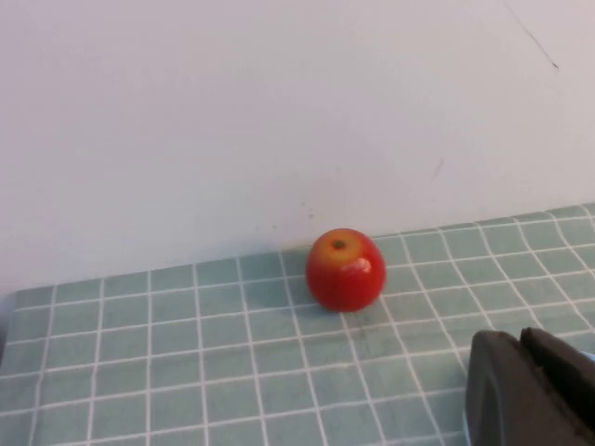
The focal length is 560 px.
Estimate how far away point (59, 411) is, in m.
0.511
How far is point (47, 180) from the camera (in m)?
0.530
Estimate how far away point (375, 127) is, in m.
0.577
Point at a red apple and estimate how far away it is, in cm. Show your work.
Location: (346, 268)
Edges: (345, 229), (345, 310)
Apparent size = 310 - 229 = 81 px
True size ≈ 8.5 cm
Distance from the camera = focal length · true size / apparent size = 560 · 8.5 / 81 = 58.8 cm
